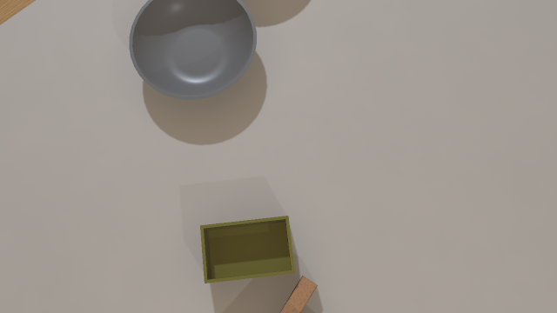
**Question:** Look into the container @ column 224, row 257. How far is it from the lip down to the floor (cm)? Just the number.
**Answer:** 2.5

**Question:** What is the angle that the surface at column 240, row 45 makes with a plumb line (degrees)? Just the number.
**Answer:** 49

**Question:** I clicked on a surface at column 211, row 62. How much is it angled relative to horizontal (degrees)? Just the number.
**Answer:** 0

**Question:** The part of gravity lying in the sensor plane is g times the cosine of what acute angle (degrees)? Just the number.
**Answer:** 77

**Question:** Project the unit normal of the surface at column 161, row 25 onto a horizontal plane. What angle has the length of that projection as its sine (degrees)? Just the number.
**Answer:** 41

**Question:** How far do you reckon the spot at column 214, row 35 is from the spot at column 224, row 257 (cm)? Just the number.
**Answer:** 20.5

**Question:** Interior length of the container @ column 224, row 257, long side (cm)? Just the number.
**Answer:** 6.7

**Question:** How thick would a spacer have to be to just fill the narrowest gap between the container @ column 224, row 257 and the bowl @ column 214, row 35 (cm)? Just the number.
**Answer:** 10.6

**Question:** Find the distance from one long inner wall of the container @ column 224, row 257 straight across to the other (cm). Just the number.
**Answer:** 4.1

